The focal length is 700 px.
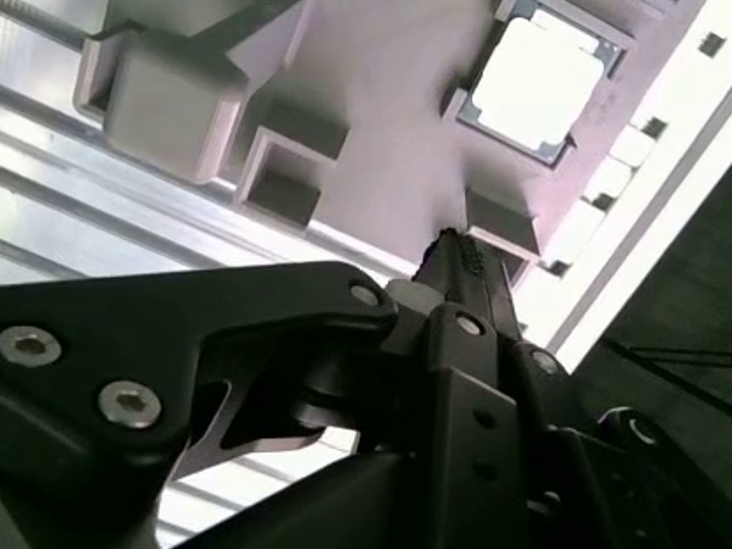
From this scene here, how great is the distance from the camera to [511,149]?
0.980ft

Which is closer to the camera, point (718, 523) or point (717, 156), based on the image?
point (718, 523)

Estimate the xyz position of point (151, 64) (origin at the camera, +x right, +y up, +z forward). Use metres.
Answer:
(-0.049, 0.049, 0.168)

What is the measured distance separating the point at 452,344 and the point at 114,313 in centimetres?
5.4

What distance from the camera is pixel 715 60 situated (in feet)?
0.952

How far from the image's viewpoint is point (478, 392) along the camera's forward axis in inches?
3.94

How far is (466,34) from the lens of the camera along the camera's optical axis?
0.290 m

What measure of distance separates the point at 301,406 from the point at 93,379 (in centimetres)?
4.3

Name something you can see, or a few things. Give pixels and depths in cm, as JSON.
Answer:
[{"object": "cpu", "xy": [539, 76], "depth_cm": 27.9}]

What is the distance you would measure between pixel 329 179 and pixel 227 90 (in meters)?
0.156

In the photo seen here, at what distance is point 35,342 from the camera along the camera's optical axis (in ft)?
0.259

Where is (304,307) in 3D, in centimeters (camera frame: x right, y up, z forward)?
(-0.9, -0.5, 10.7)

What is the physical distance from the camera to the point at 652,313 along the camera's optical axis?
1285mm

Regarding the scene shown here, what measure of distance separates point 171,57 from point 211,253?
0.197 metres

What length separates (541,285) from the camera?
348mm

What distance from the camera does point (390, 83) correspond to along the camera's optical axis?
30.3 centimetres

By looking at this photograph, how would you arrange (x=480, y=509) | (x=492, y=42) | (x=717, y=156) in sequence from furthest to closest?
(x=717, y=156), (x=492, y=42), (x=480, y=509)

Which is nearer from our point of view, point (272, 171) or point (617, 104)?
point (617, 104)
